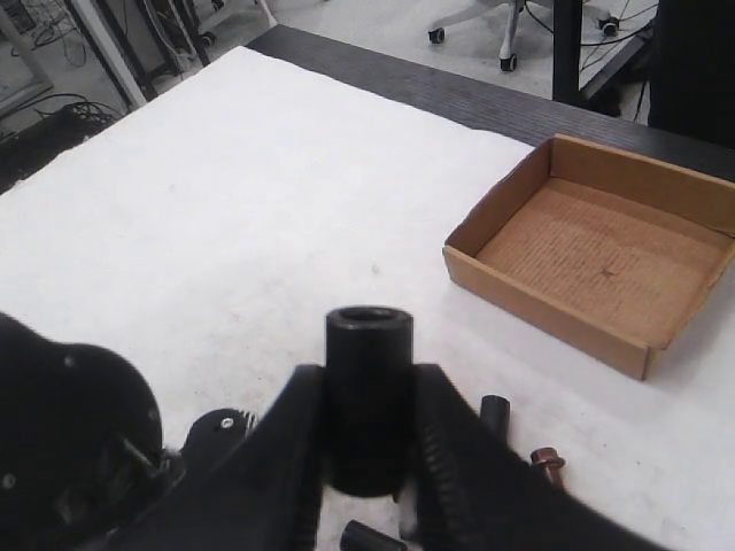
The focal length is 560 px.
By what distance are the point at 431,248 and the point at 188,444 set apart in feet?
0.93

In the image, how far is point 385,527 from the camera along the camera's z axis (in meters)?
0.33

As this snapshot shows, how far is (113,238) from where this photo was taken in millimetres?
574

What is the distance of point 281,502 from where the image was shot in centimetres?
7.0

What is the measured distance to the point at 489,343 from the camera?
0.40 metres

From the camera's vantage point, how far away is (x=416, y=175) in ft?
1.77

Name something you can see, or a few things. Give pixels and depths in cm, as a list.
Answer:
- black sleeve (368, 346): 10.3 cm

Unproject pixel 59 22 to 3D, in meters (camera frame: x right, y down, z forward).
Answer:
(-1.640, -1.199, 3.005)

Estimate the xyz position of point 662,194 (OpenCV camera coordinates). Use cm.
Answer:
(22.5, -4.1, 43.5)

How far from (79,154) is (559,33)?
3.737ft

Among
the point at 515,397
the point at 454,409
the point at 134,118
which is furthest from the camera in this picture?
the point at 134,118

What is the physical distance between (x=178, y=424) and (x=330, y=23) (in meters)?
2.32

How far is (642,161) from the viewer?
0.43 metres

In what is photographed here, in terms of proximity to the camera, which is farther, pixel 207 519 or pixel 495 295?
pixel 495 295

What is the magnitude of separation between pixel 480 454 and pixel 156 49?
259.0 centimetres

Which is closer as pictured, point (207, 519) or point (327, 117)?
point (207, 519)

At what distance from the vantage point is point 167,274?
52.0cm

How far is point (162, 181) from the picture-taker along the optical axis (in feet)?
2.04
